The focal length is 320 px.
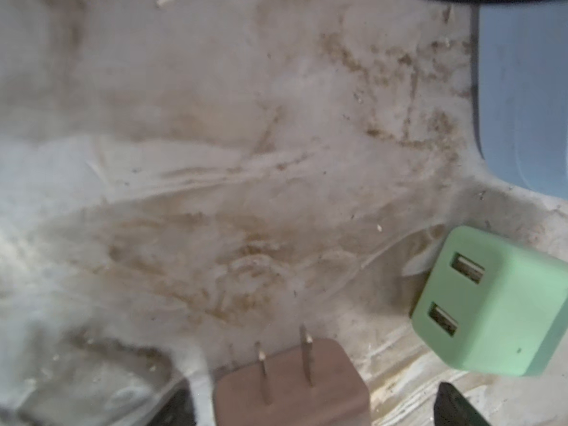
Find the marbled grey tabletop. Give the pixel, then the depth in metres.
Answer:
[152, 146], 0.073 metres

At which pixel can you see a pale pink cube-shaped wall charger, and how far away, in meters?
[289, 425], 0.076 meters

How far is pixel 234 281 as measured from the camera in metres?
0.089

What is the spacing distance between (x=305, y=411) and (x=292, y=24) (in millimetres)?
86

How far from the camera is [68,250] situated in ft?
0.245

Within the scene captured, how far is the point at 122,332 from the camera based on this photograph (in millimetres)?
84

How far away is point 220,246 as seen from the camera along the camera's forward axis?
0.278ft

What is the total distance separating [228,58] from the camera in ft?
0.238

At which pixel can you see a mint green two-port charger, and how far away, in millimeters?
(498,306), 89 millimeters

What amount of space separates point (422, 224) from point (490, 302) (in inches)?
1.13

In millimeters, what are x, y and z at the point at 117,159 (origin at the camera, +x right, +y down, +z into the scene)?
(-35, -11, 72)

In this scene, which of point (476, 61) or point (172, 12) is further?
point (476, 61)

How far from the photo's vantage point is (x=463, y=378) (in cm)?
13.8

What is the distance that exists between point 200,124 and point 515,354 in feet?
0.370

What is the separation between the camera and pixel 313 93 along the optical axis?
0.080 metres

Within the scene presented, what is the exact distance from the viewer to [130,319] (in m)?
0.084

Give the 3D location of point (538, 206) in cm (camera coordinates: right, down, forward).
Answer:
(10.0, -0.2, 11.9)

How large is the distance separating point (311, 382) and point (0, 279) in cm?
7.5

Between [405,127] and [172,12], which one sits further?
[405,127]
